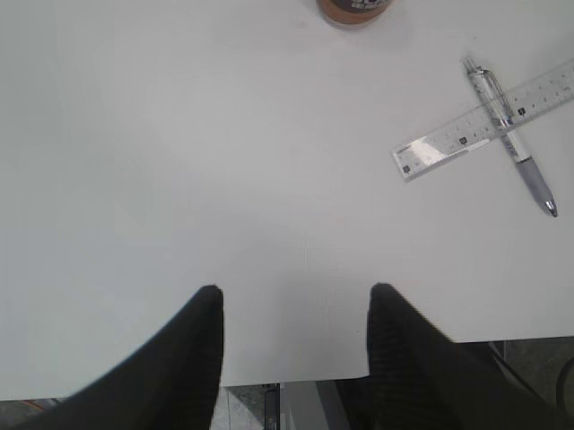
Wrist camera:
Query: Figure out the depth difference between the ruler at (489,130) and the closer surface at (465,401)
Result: approximately 29 centimeters
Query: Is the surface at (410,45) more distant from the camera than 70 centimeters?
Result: no
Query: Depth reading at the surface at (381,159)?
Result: approximately 36 centimeters
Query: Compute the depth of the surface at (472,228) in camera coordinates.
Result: approximately 37 centimeters
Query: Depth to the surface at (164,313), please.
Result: approximately 35 centimeters
